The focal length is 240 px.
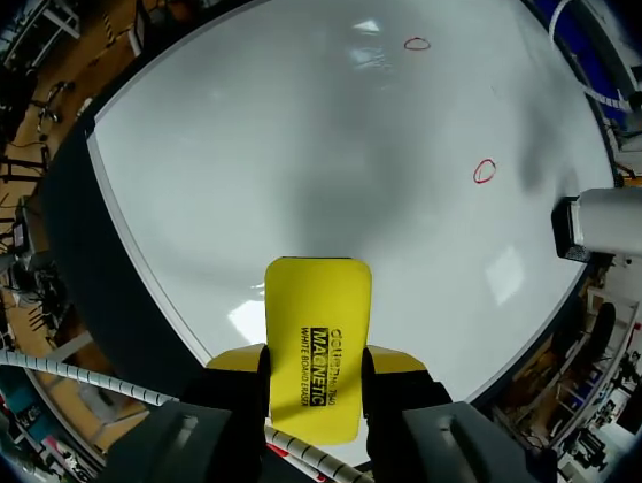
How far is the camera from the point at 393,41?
7.35 inches

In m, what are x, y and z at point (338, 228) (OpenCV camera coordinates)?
(0.014, -0.011, 0.203)

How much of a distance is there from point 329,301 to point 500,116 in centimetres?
29.0

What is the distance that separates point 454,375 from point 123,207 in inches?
16.44

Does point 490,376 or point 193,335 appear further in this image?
point 490,376

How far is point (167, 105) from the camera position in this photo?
180mm

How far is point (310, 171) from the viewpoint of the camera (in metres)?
0.197

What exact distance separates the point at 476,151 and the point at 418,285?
153 mm

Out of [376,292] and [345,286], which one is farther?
[376,292]

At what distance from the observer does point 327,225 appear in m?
0.202

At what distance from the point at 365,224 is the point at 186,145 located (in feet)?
0.587

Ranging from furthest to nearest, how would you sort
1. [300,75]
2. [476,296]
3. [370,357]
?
[476,296] → [300,75] → [370,357]

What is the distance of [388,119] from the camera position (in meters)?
0.196

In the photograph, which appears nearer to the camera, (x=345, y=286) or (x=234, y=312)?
(x=345, y=286)

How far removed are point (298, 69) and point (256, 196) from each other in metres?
0.128

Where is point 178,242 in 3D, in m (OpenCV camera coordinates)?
(-0.130, 0.000, 0.195)

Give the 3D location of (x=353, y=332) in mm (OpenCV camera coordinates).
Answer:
(15, 43, 109)

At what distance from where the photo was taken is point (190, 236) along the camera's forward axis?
19.5 centimetres

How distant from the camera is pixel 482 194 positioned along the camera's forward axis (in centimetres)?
20.8

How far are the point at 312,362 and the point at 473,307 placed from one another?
0.672 feet

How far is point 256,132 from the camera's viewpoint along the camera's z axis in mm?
190

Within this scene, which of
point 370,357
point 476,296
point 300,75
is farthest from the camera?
point 476,296

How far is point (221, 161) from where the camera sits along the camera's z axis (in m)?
0.191
